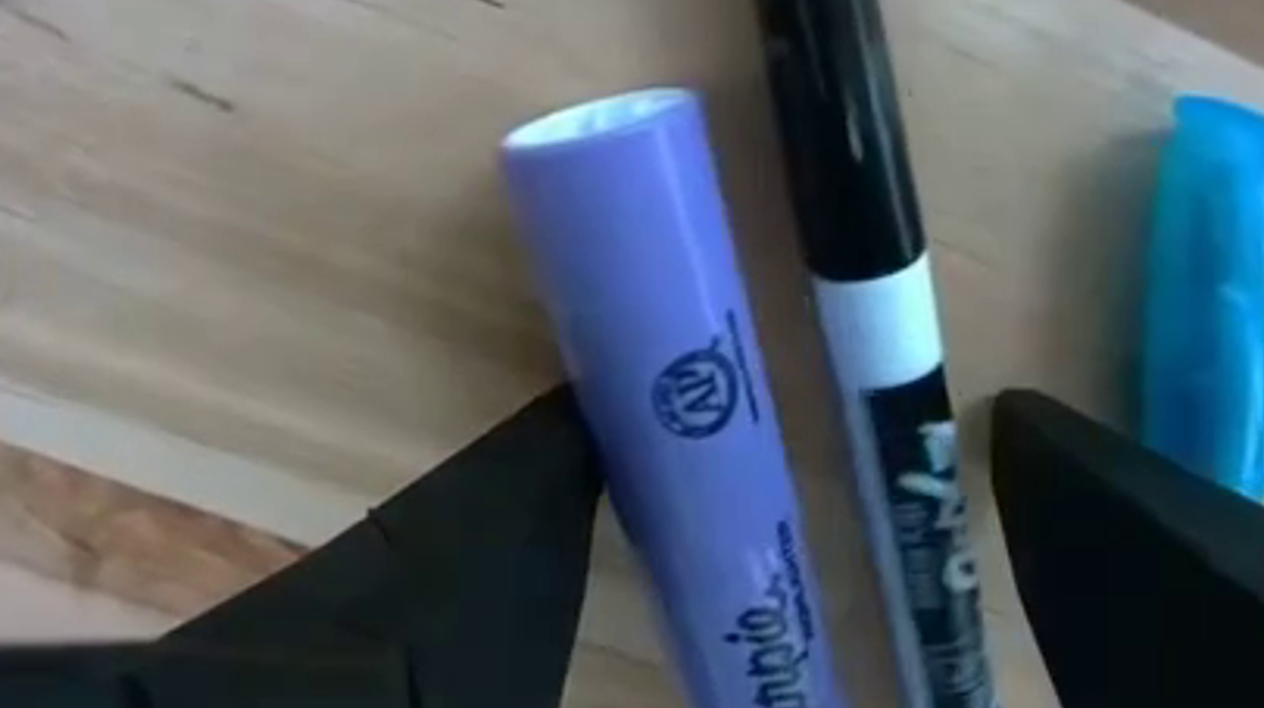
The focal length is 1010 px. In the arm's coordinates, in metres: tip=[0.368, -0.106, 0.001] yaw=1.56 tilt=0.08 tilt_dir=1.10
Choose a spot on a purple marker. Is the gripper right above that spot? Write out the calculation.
Purple marker: at (681, 481)
Where the gripper would land: (808, 442)
Gap right in the picture ≈ -0.014 m
Gap up in the picture ≈ 0.006 m (measured parallel to the ground, though from here the point appears below the landing spot)
Picture right, in the arm's axes = (cos(yaw), sin(yaw)) = (cos(1.56), sin(1.56)) = (0.011, 1.000)
Picture up, in the arm's axes = (-sin(yaw), cos(yaw)) = (-1.000, 0.011)
Move = gap right * picture right + gap up * picture up = -0.014 * (0.011, 1.000) + 0.006 * (-1.000, 0.011) = (-0.006, -0.014) m
New position = tip + move = (0.368, -0.106) + (-0.006, -0.014) = (0.362, -0.120) m
Length of the move = sqrt((-0.006)^2 + (-0.014)^2) = 0.015 m
Lined up (within 0.02 m)? 0.015 < 0.02, so yes
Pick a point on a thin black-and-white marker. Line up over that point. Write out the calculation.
Thin black-and-white marker: at (850, 229)
Where the gripper would land: (808, 442)
Gap right in the picture ≈ 0.001 m
Gap up in the picture ≈ 0.028 m
Picture right, in the arm's axes = (cos(yaw), sin(yaw)) = (cos(1.56), sin(1.56)) = (0.011, 1.000)
Picture up, in the arm's axes = (-sin(yaw), cos(yaw)) = (-1.000, 0.011)
Move = gap right * picture right + gap up * picture up = 0.001 * (0.011, 1.000) + 0.028 * (-1.000, 0.011) = (-0.028, 0.001) m
New position = tip + move = (0.368, -0.106) + (-0.028, 0.001) = (0.340, -0.105) m
Length of the move = sqrt((-0.028)^2 + 0.001^2) = 0.028 m
Already lined up (within 0.02 m)? 0.028 >= 0.02, so no
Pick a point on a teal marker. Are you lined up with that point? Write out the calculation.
Teal marker: at (1215, 307)
Where the gripper would land: (808, 442)
Gap right in the picture ≈ 0.036 m
Gap up in the picture ≈ 0.020 m
Picture right, in the arm's axes = (cos(yaw), sin(yaw)) = (cos(1.56), sin(1.56)) = (0.011, 1.000)
Picture up, in the arm's axes = (-sin(yaw), cos(yaw)) = (-1.000, 0.011)
Move = gap right * picture right + gap up * picture up = 0.036 * (0.011, 1.000) + 0.020 * (-1.000, 0.011) = (-0.020, 0.036) m
New position = tip + move = (0.368, -0.106) + (-0.020, 0.036) = (0.348, -0.070) m
Length of the move = sqrt((-0.020)^2 + 0.036^2) = 0.041 m
Lined up (within 0.02 m)? 0.041 >= 0.02, so no
